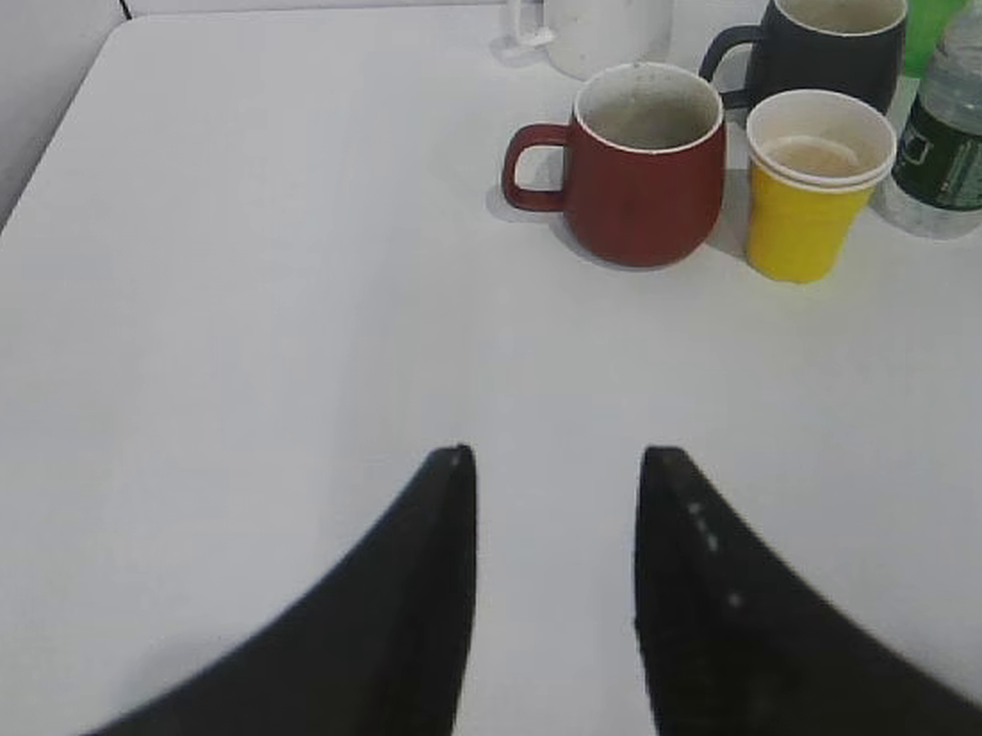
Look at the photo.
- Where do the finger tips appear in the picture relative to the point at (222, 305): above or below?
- below
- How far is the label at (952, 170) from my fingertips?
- approx 41.2 centimeters
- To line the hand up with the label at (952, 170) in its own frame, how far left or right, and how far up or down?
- 21.2 centimeters to the right, then 3.6 centimeters down
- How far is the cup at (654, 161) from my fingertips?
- approx 32.5 centimeters
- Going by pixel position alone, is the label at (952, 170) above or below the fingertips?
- above
